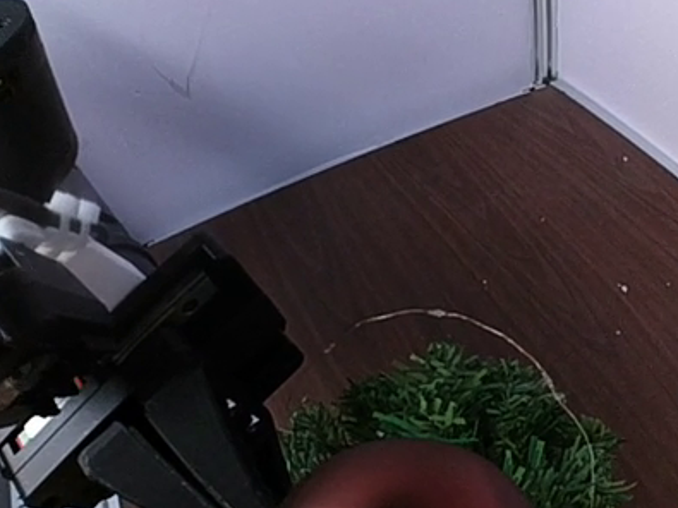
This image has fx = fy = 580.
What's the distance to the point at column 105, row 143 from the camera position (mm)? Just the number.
683

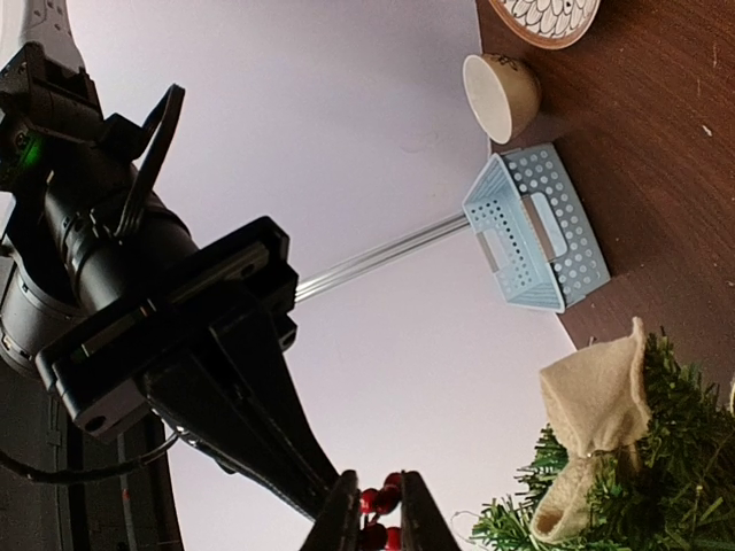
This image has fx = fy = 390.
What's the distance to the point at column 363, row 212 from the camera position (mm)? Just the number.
788

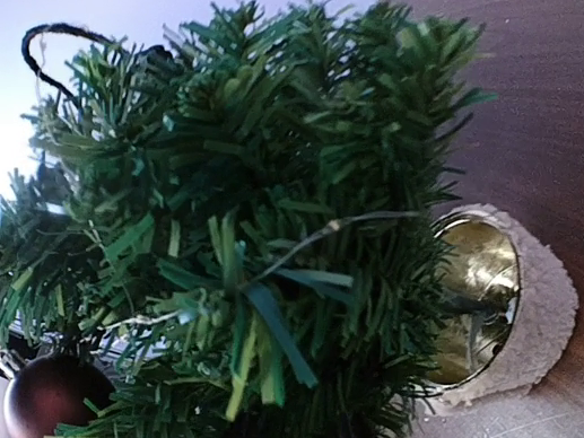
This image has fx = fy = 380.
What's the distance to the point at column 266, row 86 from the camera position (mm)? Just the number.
96

